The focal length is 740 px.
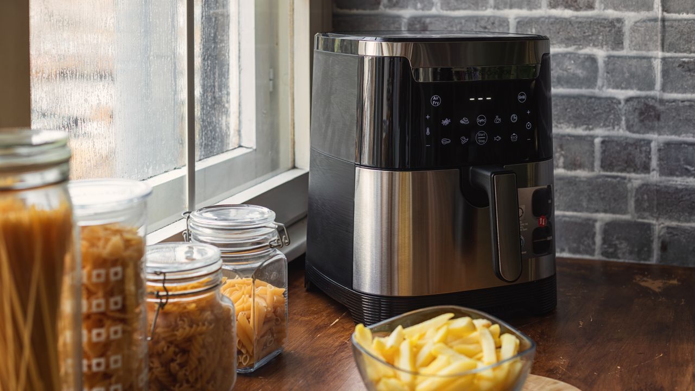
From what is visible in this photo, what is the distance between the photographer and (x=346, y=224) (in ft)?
3.24

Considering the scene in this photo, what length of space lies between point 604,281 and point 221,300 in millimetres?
714

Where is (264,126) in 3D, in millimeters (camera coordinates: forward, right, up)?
(1309, -146, 121)

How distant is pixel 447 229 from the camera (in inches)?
36.9

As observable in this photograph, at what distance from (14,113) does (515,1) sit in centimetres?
90

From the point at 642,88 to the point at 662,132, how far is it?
8 centimetres

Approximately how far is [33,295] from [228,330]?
0.25 metres

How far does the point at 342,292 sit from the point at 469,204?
0.21 m

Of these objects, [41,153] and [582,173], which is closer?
[41,153]

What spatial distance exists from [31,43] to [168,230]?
332mm

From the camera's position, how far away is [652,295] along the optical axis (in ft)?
3.74

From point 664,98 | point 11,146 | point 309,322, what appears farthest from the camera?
point 664,98

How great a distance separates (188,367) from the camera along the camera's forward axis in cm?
71

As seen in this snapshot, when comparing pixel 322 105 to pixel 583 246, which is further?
pixel 583 246

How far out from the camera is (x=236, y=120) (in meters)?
1.21

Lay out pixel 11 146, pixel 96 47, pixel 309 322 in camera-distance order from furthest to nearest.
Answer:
pixel 309 322, pixel 96 47, pixel 11 146

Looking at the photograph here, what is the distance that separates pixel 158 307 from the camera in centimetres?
70

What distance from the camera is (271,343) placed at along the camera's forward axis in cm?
88

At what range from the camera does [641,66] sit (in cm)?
126

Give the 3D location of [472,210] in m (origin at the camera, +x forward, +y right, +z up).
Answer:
(0.94, 0.16, -0.02)

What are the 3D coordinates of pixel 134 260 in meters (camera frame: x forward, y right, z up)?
(0.64, -0.18, -0.06)

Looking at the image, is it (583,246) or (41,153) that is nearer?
(41,153)

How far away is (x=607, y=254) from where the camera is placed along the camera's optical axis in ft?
4.37
